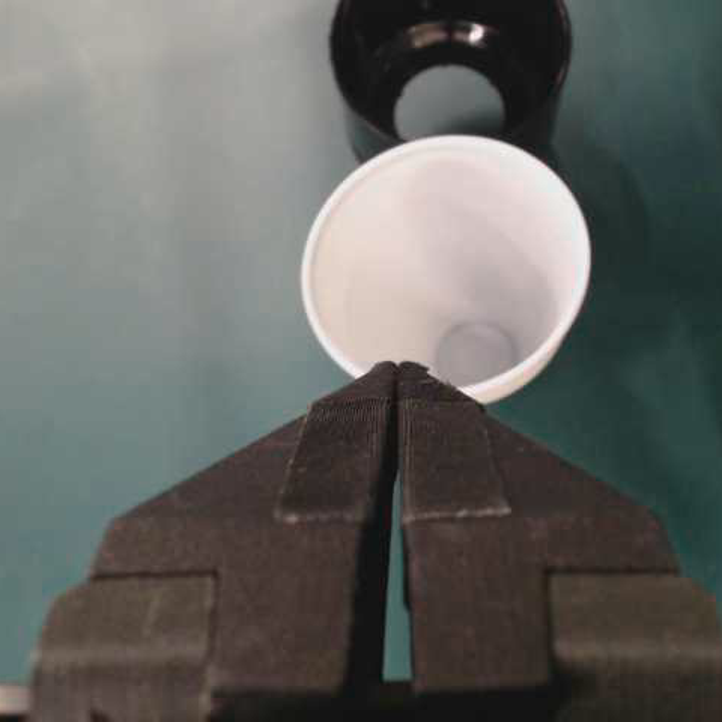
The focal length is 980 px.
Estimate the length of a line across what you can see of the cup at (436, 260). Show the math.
Actual span ≈ 8.1 cm
Edges: (308, 234), (585, 291)
Apparent span = √((585 - 308)² + (291 - 234)²) = 283 px
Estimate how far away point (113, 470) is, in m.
0.348
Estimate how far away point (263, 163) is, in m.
0.381
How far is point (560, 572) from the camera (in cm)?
8.2
